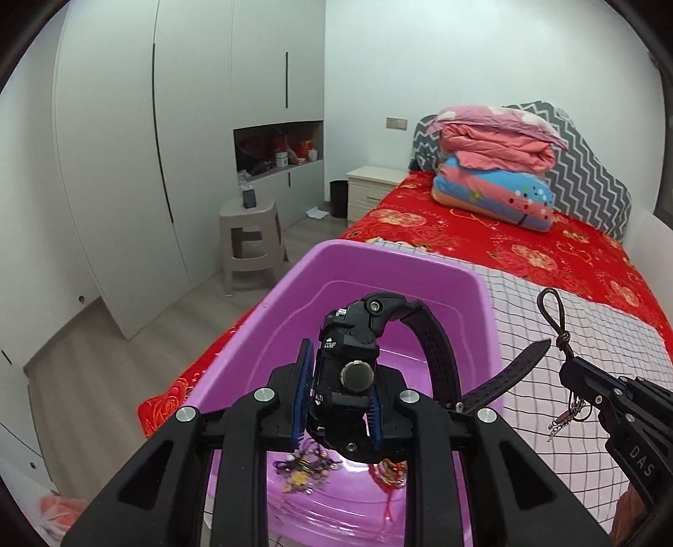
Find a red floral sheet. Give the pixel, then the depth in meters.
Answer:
(484, 236), 0.891 meters

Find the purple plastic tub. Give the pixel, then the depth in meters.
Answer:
(295, 295), 0.322 meters

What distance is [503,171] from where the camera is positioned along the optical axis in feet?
2.957

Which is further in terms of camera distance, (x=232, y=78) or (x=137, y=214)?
(x=232, y=78)

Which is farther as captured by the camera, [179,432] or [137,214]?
[137,214]

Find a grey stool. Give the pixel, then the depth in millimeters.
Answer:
(251, 264), 1333 millimeters

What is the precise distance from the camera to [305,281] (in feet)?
1.128

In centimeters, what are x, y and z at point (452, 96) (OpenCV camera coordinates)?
(85.5, -136.1, 140.6)

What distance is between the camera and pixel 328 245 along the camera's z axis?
1.245 feet

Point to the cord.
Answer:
(560, 324)

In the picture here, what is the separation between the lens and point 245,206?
1215 mm

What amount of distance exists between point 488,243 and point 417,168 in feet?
3.600

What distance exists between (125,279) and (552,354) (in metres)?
1.646

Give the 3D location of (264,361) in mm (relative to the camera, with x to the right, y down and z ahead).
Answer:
(-81, 90, 272)

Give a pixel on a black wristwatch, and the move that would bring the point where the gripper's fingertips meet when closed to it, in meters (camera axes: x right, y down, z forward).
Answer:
(349, 370), offset (0.004, -0.007, -0.054)

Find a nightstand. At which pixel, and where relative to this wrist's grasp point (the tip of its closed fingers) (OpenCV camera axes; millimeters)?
(374,185), offset (268, -711, 1602)

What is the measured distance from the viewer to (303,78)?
1.546m

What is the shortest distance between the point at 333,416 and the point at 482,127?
1.281 metres

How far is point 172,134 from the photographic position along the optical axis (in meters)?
0.931

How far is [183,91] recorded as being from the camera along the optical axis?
0.858 meters

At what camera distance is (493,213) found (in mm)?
1009

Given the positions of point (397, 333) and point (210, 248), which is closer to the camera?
point (397, 333)

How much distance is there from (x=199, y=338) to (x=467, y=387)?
3.981 ft
